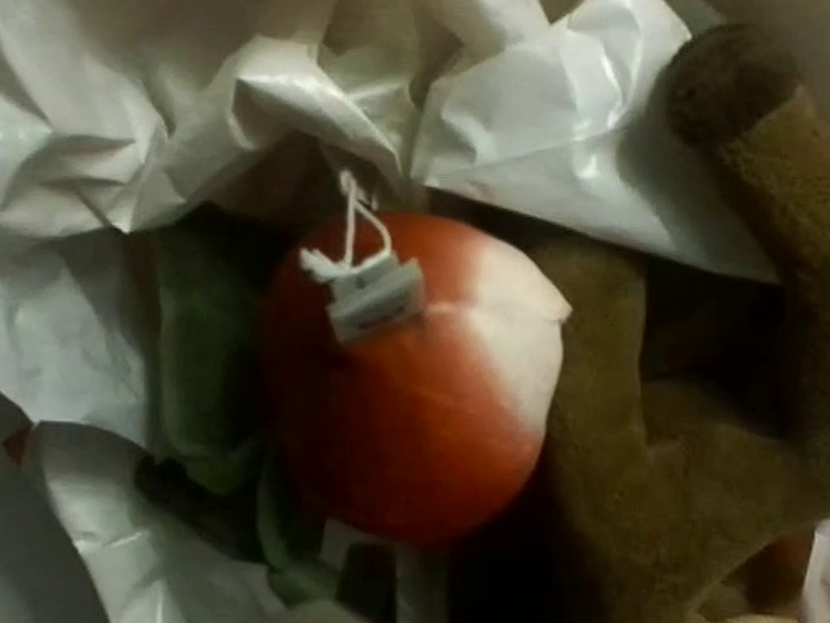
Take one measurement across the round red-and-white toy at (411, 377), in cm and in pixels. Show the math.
Physical size ≈ 6.8 cm
Edges: (258, 342), (549, 409)
Size in pixels = √((549 − 258)² + (409 − 342)²) = 299 px
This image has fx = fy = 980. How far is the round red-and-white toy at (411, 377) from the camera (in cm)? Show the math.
Depth = focal length × physical size / size in pixels = 980 × 6.8 / 299 = 22.3 cm
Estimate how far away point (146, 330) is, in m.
0.281
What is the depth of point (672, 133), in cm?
21.6
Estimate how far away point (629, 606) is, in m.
0.230
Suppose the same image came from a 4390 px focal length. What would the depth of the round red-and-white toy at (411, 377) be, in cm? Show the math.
Depth = focal length × physical size / size in pixels = 4390 × 6.8 / 299 = 99.8 cm
